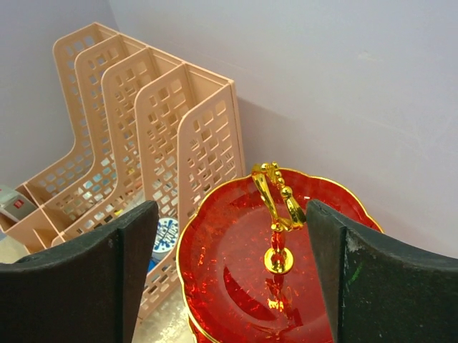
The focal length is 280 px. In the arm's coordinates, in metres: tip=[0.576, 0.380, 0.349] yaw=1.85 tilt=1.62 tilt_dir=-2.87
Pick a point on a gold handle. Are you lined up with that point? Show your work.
Gold handle: at (279, 260)
Spot straight below the gripper: (244, 274)
Gap right in the picture ≈ 0.028 m
Gap up in the picture ≈ 0.008 m
Picture right, in the arm's axes = (cos(yaw), sin(yaw)) = (cos(1.85), sin(1.85)) = (-0.276, 0.961)
Picture up, in the arm's axes = (-sin(yaw), cos(yaw)) = (-0.961, -0.276)
Move = gap right × picture right + gap up × picture up = 0.028 × (-0.276, 0.961) + 0.008 × (-0.961, -0.276) = (-0.015, 0.025) m
Goal = tip + move = (0.576, 0.380) + (-0.015, 0.025) = (0.561, 0.405) m
Length of the move = √((-0.015)² + 0.025²) = 0.029 m
Lined up (within 0.02 m)? 0.029 ≥ 0.02, so no
